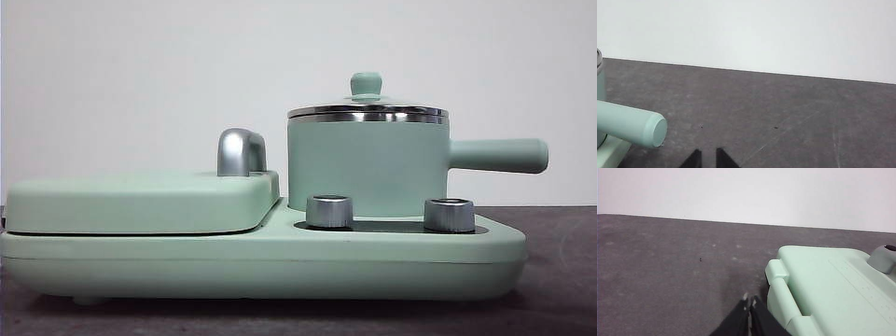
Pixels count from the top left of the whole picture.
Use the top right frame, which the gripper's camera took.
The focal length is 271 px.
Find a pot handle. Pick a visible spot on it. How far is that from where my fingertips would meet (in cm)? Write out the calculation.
Where the fingertips would meet: pixel (710, 158), depth ~ 12.3 cm
Pot handle: pixel (619, 120), depth ~ 23.5 cm
Forward = object depth - fingertip depth = 23.5 - 12.3 = 11.2 cm
Right of the fingertips ~ -7.7 cm
Down from the fingertips ~ -0.6 cm
Straight-line distance = sqrt(forward**2 + right**2 + down**2) = sqrt(11.2**2 + (-7.7)**2 + (-0.6)**2) = 13.6 cm
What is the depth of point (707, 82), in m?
0.643
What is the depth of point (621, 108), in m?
0.245
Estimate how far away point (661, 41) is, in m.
0.746
